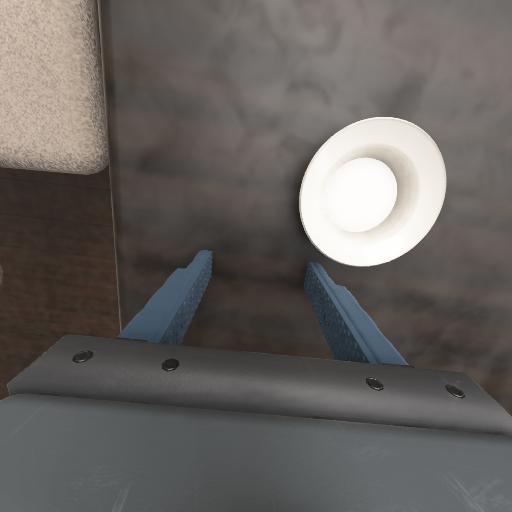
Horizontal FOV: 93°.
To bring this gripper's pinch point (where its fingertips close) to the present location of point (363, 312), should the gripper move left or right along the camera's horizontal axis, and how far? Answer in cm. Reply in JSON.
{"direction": "right", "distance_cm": 5.6}

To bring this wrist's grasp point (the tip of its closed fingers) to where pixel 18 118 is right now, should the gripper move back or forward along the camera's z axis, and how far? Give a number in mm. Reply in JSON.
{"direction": "forward", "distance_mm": 194}

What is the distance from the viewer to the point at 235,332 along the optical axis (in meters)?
0.23

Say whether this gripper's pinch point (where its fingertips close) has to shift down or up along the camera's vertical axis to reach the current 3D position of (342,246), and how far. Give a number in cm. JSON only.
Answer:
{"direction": "up", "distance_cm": 1.9}

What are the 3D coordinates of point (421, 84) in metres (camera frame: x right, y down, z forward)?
(0.114, -0.118, 0.165)

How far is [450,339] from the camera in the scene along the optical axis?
0.756 ft

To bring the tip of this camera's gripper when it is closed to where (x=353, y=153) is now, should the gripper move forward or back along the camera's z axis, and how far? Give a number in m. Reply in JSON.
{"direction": "back", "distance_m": 0.043}

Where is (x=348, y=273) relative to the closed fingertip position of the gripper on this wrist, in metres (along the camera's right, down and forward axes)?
(0.078, 0.004, 0.001)

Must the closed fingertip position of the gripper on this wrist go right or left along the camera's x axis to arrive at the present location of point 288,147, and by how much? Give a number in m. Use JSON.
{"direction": "right", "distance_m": 0.021}

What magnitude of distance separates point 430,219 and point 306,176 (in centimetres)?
9.5

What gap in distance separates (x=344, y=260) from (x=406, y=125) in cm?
9.5

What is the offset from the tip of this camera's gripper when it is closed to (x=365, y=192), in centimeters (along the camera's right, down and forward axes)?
(8.1, -6.0, -2.5)

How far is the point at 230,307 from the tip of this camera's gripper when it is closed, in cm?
4.6

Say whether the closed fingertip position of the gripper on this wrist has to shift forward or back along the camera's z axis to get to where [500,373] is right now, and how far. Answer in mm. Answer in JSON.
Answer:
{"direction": "forward", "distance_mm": 35}

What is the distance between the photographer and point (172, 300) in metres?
0.12

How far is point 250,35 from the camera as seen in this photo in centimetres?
15.7

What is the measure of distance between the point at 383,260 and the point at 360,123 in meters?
0.10

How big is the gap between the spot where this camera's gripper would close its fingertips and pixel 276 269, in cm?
1.5

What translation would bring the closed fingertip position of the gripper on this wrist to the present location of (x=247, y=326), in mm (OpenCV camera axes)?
(-11, 55, 18)

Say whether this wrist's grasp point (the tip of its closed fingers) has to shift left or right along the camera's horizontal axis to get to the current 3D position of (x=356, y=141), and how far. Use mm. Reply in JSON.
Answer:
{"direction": "right", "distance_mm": 63}
